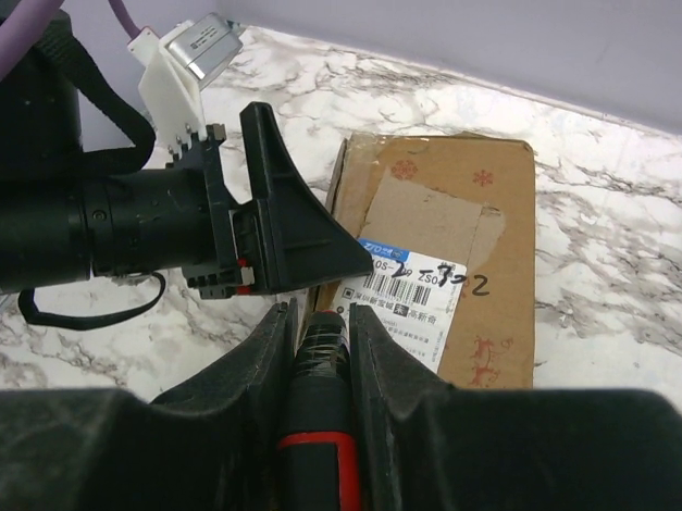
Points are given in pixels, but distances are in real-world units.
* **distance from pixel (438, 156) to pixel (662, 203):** 26 cm
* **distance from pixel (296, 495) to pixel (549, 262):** 38 cm
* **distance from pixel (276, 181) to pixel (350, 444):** 17 cm
